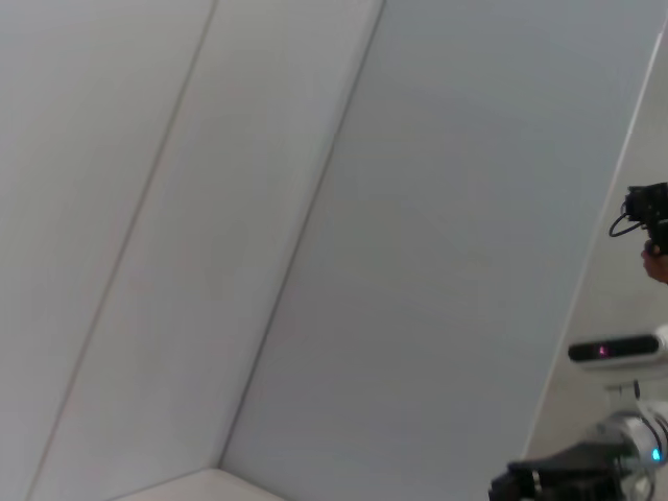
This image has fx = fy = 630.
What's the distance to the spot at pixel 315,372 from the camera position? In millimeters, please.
889 mm.
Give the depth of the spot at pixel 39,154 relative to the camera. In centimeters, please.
44 cm.
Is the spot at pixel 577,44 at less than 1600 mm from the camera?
Yep.
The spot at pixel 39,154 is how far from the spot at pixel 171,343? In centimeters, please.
30 cm.
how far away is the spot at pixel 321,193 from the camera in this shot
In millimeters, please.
911 mm.
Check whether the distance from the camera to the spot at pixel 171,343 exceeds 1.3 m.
Nope.
